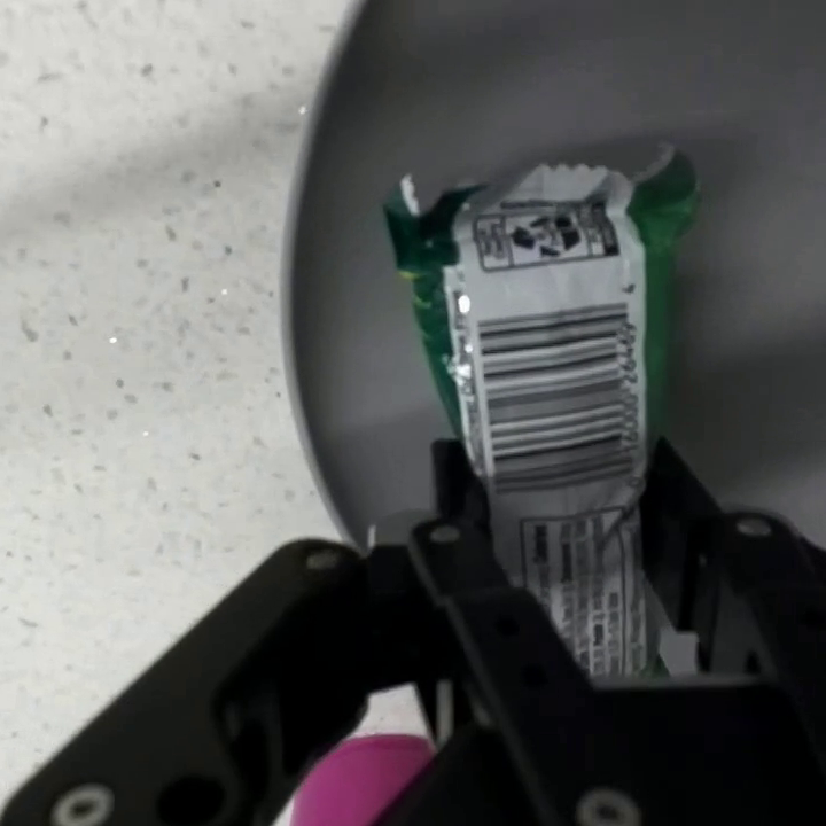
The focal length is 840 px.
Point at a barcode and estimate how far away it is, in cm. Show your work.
Location: (558, 394)
Endpoints: (553, 313), (569, 484)
Size in the image = √((569 - 553)² + (484 - 313)²) = 172 px
Actual size ≈ 3.1 cm
Distance = focal length · actual size / size in the image = 840 · 3.1 / 172 = 15.1 cm
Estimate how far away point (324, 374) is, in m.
0.175
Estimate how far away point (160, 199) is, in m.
0.169
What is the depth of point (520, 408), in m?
0.145
